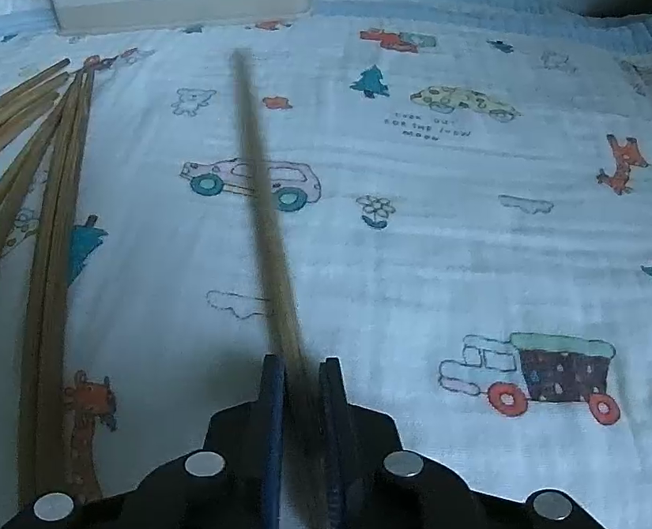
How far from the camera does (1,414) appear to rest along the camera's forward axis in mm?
117

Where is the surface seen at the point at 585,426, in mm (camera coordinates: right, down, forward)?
(73, 46, 118)

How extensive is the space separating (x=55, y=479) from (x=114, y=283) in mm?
67

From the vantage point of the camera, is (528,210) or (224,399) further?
(528,210)

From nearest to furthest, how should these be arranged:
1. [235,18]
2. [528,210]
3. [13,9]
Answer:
[528,210]
[235,18]
[13,9]

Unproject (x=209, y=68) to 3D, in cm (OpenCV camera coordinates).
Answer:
(-6.2, -10.5, 24.1)

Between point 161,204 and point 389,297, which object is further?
point 161,204

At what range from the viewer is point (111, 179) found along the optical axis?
0.182 meters

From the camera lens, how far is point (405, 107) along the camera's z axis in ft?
0.703

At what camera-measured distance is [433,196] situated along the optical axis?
17.6cm

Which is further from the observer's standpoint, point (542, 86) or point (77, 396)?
point (542, 86)

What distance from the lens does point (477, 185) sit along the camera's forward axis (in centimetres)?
18.0

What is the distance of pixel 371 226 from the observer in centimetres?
16.6

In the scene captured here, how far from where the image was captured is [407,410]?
0.407ft

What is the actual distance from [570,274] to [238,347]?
0.112 metres

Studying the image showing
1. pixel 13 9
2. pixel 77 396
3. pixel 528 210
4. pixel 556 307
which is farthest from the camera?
pixel 13 9

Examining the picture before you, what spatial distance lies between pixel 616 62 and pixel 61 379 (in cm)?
34.8

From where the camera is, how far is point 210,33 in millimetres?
273

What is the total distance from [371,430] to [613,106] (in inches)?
9.13

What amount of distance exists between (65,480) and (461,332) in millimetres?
120

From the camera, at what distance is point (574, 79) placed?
0.242m

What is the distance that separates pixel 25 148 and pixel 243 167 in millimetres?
114

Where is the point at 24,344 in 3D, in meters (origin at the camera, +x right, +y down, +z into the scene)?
(-0.095, 0.026, 0.131)
